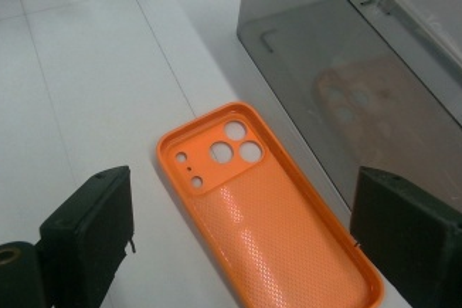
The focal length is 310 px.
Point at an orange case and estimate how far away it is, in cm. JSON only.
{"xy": [305, 280], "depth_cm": 18.3}
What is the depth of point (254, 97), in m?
0.24
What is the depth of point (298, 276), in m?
0.18
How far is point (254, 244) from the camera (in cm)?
18.9
